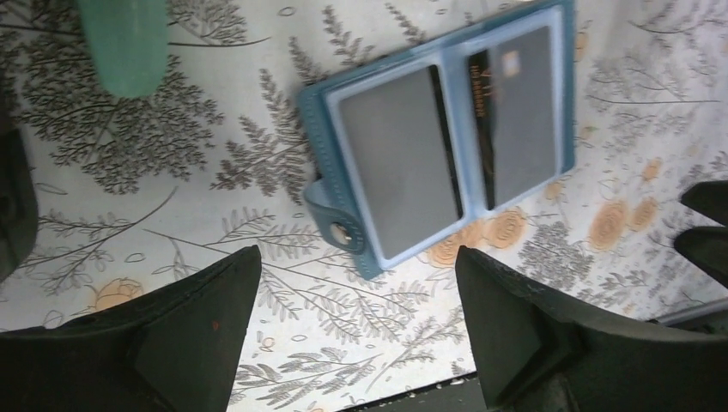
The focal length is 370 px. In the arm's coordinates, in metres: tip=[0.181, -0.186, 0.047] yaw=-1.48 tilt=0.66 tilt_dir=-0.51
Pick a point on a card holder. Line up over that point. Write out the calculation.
Card holder: pixel (438, 124)
Spot straight below the gripper: (327, 221)
Offset right in the image: about 0.055 m
Offset up in the image: about 0.046 m
Image right, in the arm's axes = (cos(yaw), sin(yaw)) = (cos(-1.48), sin(-1.48)) = (0.091, -0.996)
Image up, in the arm's axes = (-sin(yaw), cos(yaw)) = (0.996, 0.091)
Move = offset right * image right + offset up * image up = 0.055 * (0.091, -0.996) + 0.046 * (0.996, 0.091) = (0.051, -0.051) m
Target = tip + move = (0.181, -0.186) + (0.051, -0.051) = (0.232, -0.237) m
Length of the move = sqrt(0.051^2 + (-0.051)^2) = 0.072 m
Lined up before moving (within 0.02 m)? 0.072 >= 0.02, so no
